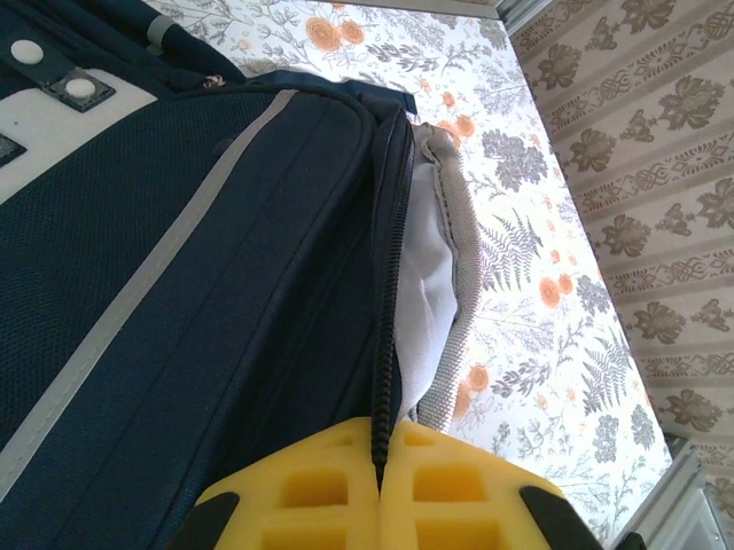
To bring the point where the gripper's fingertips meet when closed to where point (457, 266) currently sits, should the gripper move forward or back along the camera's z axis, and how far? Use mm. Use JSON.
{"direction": "forward", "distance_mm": 29}

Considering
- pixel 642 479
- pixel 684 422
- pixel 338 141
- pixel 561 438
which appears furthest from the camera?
pixel 684 422

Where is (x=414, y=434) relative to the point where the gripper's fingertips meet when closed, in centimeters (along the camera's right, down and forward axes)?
(0.6, -0.5, -1.2)

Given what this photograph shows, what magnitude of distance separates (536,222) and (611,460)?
1.054 ft

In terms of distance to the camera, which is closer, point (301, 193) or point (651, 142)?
point (301, 193)

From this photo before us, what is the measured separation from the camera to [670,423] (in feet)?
2.29

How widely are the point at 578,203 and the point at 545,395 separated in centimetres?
34.8

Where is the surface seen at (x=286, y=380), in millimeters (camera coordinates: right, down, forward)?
(-23, 28, 119)

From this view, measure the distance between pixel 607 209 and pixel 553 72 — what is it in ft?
0.76

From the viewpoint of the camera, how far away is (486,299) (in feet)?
1.68

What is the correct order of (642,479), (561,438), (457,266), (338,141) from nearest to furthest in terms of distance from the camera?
(457,266), (338,141), (561,438), (642,479)

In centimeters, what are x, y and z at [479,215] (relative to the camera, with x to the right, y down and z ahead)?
(13.1, -7.2, 53.9)

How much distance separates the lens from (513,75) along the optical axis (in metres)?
0.65

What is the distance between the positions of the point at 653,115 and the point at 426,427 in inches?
27.12

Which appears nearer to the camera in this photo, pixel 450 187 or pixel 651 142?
pixel 450 187

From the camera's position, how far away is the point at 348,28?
49.3 cm

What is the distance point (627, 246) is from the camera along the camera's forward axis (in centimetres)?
67.8

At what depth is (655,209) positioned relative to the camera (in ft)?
2.08

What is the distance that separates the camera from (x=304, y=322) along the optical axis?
0.414ft

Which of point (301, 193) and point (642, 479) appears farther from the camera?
point (642, 479)

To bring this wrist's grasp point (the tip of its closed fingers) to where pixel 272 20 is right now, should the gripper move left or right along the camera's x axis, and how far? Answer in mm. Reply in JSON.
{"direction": "left", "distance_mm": 100}

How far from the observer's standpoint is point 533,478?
67 mm

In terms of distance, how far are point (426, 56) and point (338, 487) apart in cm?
57.6

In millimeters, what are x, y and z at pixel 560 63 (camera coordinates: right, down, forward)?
(293, -329, 686)

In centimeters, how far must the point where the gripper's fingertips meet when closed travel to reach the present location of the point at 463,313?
4.1

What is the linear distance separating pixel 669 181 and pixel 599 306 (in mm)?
196

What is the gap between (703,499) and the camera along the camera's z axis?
661 mm
